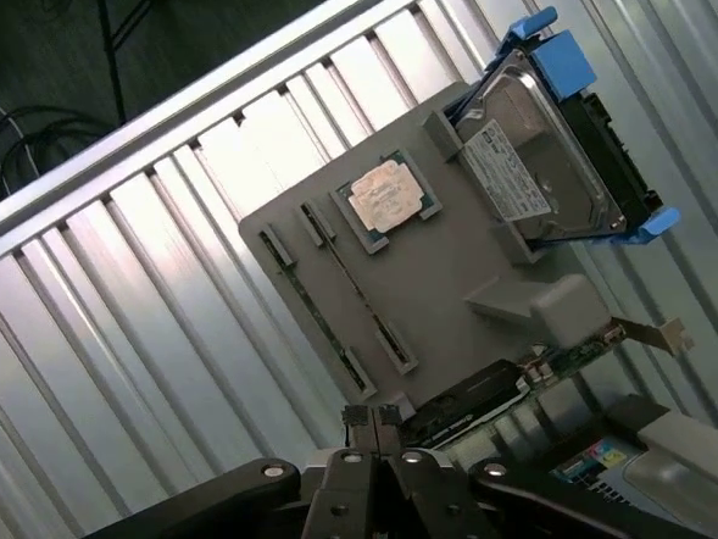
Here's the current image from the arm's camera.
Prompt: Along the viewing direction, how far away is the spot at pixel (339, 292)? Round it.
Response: 0.36 m

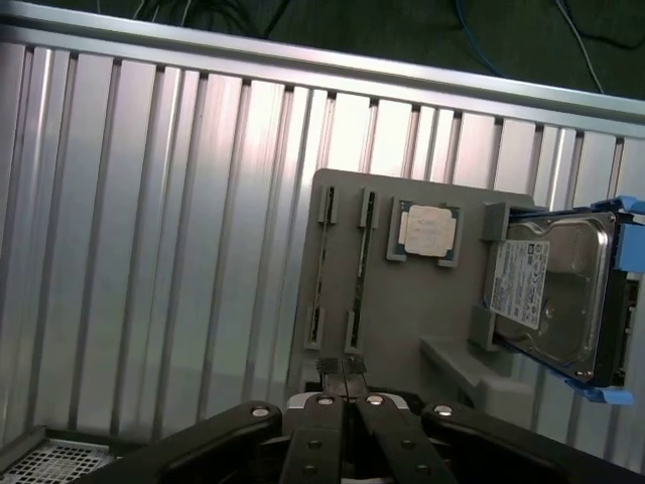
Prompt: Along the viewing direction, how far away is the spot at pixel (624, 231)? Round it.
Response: 0.22 m

